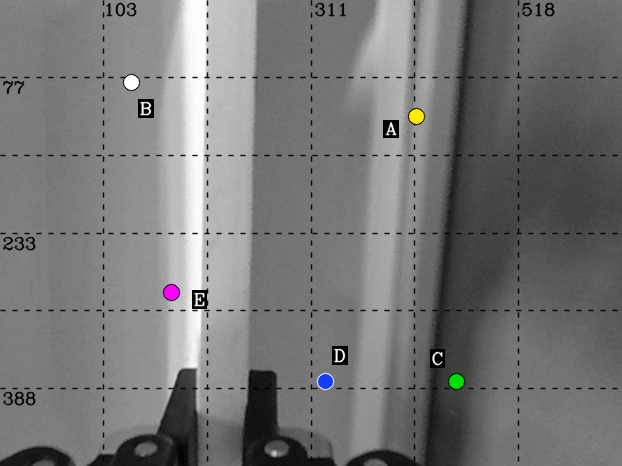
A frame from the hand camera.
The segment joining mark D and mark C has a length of 1.9 inches.
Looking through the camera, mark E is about 7.1 inches away.
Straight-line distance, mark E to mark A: 3.7 inches.
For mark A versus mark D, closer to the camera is mark A.
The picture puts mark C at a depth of 7.8 inches.
